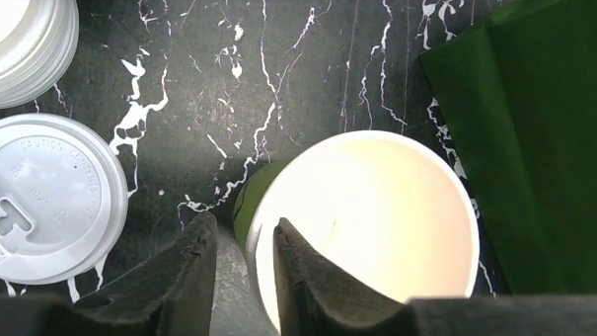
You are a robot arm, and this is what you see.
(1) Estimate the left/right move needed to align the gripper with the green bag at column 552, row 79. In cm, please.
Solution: right 13.7 centimeters
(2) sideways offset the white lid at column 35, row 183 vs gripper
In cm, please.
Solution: left 10.6 centimeters
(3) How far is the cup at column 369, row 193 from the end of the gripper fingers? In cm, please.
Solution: 8.7 centimeters
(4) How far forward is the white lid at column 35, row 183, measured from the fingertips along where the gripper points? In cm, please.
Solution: 5.2 centimeters
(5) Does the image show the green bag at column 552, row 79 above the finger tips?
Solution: yes
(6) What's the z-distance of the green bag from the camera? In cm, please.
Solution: 18.8 centimeters
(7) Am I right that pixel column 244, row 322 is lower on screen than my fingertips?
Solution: yes
